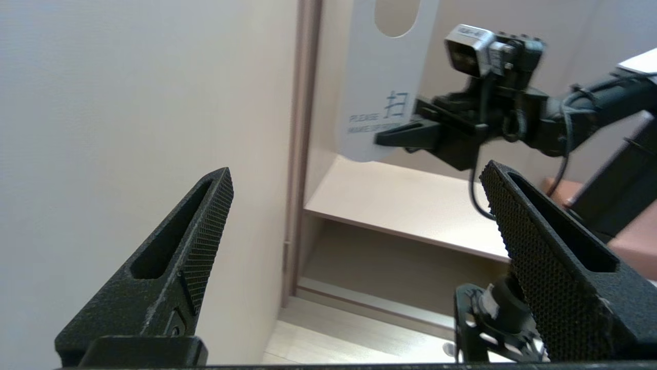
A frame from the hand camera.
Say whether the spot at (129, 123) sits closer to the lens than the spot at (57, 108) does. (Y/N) N.
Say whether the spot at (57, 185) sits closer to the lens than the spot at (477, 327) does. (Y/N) Y.
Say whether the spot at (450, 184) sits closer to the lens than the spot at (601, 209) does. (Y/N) N.
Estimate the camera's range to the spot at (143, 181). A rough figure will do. The camera is 34 cm from the spot at (143, 181).
